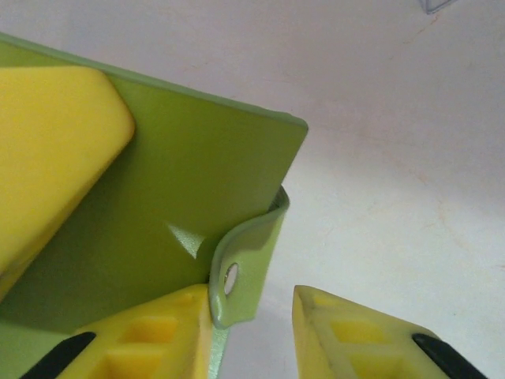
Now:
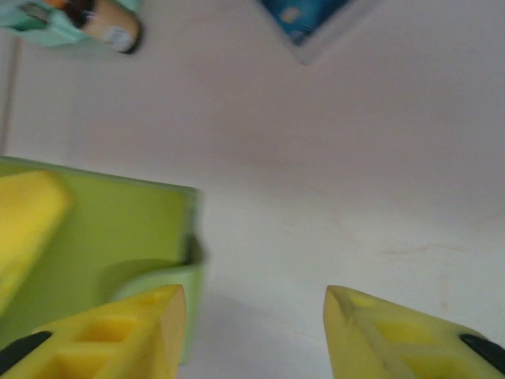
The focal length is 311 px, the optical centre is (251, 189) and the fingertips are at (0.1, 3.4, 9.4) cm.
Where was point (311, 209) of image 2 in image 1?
[409, 199]
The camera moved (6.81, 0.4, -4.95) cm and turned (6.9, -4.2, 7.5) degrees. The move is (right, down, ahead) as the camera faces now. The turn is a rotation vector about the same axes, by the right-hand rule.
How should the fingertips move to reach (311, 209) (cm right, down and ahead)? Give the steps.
Same point in image 1: (409, 199)
Lens distortion: small
Without the rotation = (409, 199) rotated by (-6.9, 4.2, -7.5) degrees = (443, 215)
Disparity in x = 443 − 311 = 132 px
Pixels from centre = 443 − 251 = 192 px
Depth = (focal length × move right − pixels from centre × move ahead) / disparity = (311 × 6.81 − 192 × (-4.95)) / 132 = (2117.91 − (-950.4)) / 132 = 3068.31 / 132 = 23.2 cm
Right of the camera = (x − centre x) × depth / focal length = (311 − 251) × 23.2 / 311 = 4.5 cm
Down from the camera = (y − centre y) × depth / focal length = (209 − 189) × 23.2 / 311 = 1.5 cm
Offset = (right, down, depth) − fingertips = (4.5, 1.5, 23.2) − (0.1, 3.4, 9.4) = (4.4, -1.9, 13.8) cm
Between the fingers? no
